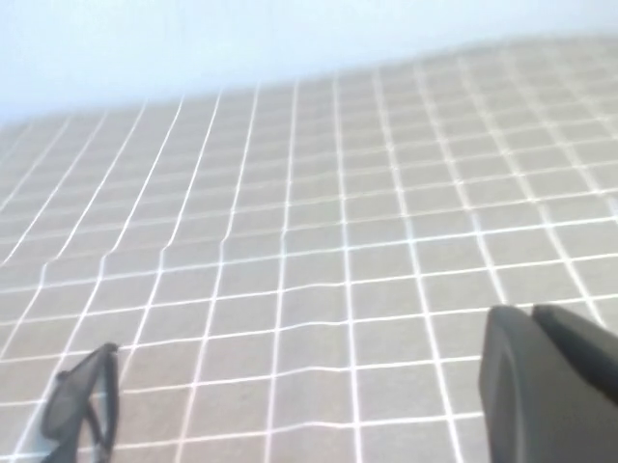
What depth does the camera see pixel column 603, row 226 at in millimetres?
427 mm
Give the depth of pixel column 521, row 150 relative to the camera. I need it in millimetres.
536 mm
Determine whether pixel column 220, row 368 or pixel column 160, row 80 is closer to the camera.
pixel column 220, row 368
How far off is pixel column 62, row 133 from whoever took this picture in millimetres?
741 mm
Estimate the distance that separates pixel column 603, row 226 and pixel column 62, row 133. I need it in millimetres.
622 mm
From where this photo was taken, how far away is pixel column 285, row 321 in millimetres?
390 mm
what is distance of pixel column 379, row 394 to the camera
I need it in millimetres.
328 mm
